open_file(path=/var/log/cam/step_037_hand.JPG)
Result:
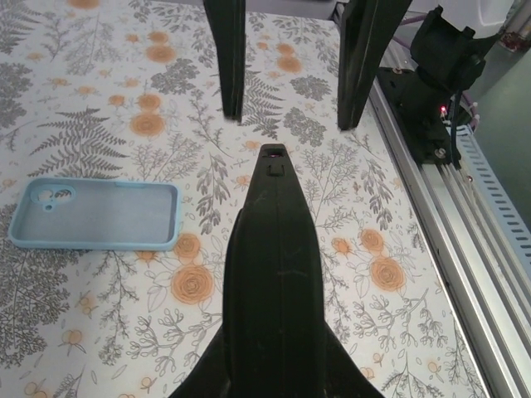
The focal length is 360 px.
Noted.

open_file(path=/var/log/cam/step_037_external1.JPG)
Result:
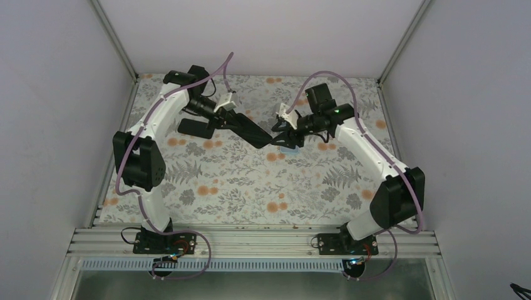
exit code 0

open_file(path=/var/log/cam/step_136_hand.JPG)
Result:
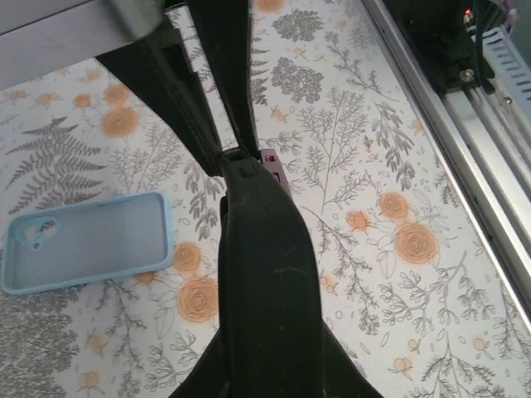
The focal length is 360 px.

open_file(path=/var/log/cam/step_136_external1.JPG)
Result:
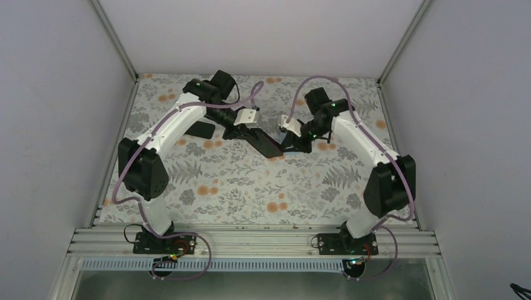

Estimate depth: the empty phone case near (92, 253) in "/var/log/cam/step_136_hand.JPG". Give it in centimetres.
33.0 cm, roughly.
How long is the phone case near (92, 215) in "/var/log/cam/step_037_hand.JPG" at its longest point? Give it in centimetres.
I'd say 15.5 cm.
